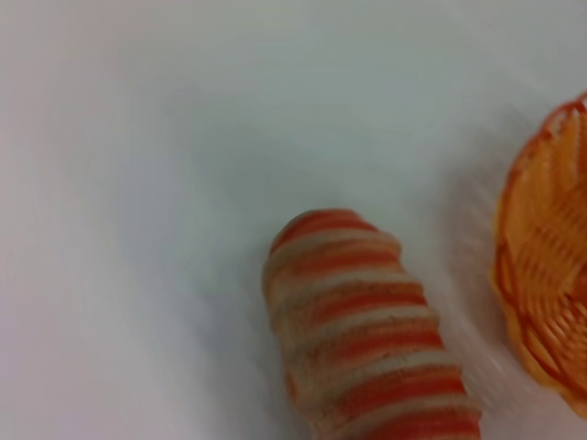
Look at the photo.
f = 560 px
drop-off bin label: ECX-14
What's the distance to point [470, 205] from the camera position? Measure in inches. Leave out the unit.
11.0
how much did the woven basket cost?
i can't tell what it cost from a photo.
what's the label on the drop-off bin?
the drop-off bin label is ECX-14.
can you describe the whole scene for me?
a rounded, ridged thing with reddish-brown and tan stripes, kind of like a bread roll, sits on a plain white surface. part of an orange woven basket shows at the right edge. the picture is a bit blurry and there's lots of empty space on the left.
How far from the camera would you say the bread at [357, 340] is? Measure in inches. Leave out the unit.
7.2
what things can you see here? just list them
a striped bread-like item, an orange woven basket, a white surface
